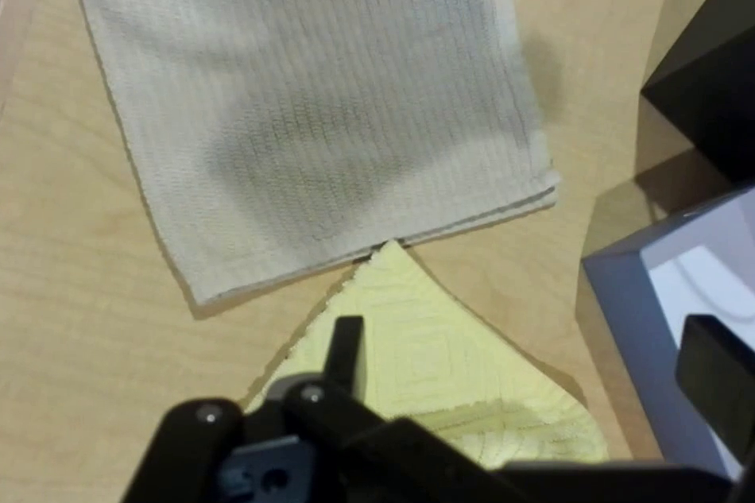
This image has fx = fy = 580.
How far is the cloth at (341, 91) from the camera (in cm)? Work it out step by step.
True size ~ 21.8 cm
Edges: (130, 151), (518, 42)
Size in pixels = sqrt((518 - 130)**2 + (151 - 42)**2) = 403 px
Depth = focal length * true size / size in pixels = 580 * 21.8 / 403 = 31.4 cm
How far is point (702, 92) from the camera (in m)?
0.336
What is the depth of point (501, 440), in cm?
29.7
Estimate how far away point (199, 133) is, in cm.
28.8
